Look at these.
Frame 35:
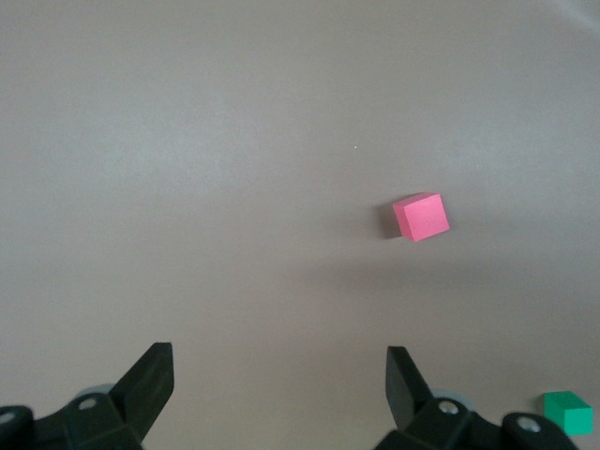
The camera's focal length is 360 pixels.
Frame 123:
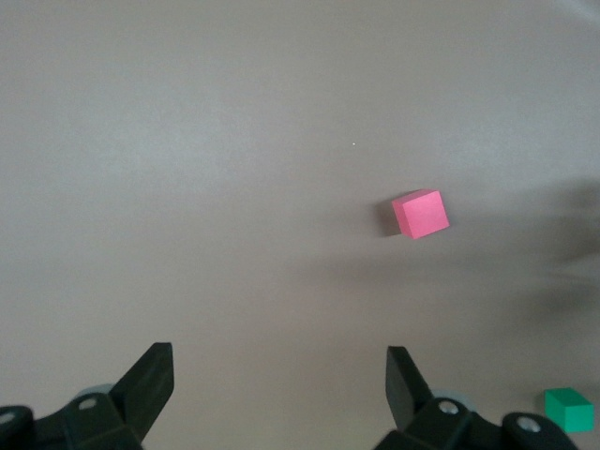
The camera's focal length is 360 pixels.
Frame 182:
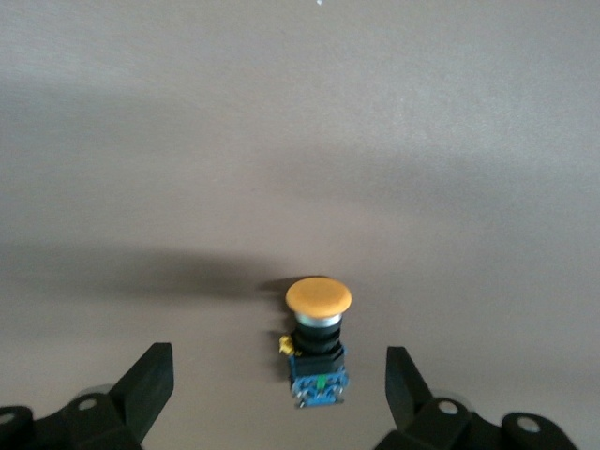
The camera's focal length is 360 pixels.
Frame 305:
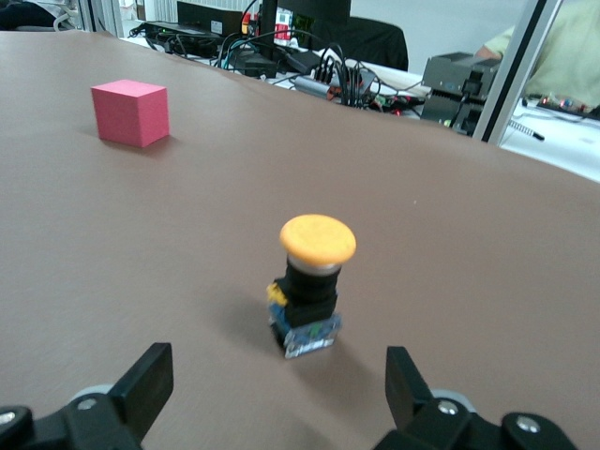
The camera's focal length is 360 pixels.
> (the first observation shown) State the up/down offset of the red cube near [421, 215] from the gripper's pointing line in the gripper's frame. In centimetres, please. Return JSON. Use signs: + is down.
{"down_cm": -4.7}
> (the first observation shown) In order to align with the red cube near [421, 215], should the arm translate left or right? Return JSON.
{"value": "right"}
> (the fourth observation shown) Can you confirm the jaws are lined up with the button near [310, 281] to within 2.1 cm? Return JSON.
{"value": false}
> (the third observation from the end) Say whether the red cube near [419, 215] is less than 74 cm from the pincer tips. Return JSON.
{"value": true}
